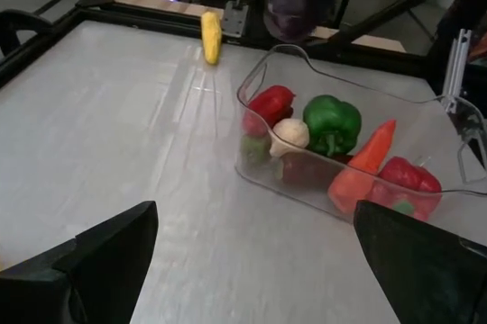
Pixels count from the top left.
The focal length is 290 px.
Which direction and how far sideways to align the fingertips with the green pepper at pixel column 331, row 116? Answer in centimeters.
10.8 centimeters right

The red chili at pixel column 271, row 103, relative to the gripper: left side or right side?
right

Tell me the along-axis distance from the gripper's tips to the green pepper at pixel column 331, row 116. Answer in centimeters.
24.4 centimeters

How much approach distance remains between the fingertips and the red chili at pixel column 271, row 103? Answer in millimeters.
260 millimeters

